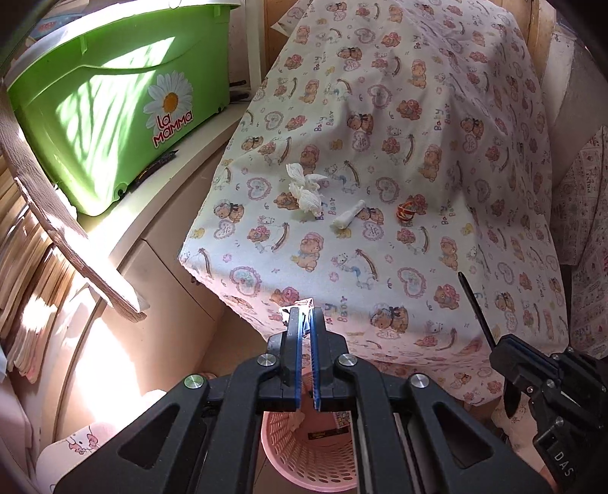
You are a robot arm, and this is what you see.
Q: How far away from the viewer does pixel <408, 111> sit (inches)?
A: 9.6 in.
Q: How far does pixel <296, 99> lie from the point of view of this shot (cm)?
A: 30.0 cm.
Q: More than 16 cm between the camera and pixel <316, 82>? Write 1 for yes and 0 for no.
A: 1
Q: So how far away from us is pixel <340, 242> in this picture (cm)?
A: 24.9 cm.
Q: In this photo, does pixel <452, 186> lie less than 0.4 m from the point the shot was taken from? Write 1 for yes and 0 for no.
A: 1
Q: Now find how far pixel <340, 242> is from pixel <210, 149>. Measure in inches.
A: 11.1 in.
